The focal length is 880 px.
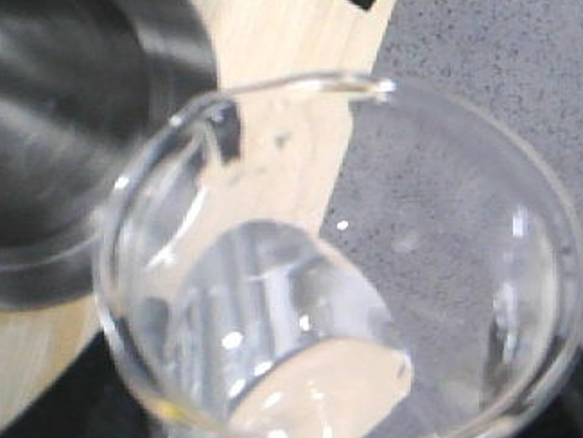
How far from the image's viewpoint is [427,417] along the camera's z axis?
0.422 ft

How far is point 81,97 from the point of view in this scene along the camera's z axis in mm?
127

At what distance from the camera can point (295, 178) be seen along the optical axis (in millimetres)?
119

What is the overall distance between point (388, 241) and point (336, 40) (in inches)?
8.34

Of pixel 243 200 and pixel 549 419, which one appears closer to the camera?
pixel 549 419

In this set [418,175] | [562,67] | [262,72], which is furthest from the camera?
[562,67]

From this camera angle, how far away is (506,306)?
0.380 feet

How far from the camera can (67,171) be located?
0.128 metres

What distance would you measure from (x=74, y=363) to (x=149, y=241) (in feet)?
0.050

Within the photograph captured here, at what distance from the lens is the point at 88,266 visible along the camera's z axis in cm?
12.4

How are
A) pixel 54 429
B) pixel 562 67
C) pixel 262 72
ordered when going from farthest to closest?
pixel 562 67
pixel 262 72
pixel 54 429

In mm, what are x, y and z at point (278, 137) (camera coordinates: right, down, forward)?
(-2, -11, 114)

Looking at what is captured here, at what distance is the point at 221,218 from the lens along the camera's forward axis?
117 mm

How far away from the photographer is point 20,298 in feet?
0.382

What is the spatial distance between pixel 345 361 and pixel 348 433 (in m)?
0.010

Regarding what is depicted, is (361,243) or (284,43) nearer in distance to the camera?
(361,243)

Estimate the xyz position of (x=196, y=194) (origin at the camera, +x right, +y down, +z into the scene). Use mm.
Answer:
(-12, -3, 111)

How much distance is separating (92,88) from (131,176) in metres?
0.031

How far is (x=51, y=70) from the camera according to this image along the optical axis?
12.5cm

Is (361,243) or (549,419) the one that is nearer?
(549,419)

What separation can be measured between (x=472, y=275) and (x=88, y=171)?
0.185 feet

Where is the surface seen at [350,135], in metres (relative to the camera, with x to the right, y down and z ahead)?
(0.008, -0.011, 0.115)

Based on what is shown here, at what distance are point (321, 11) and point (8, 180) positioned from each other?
0.213 meters
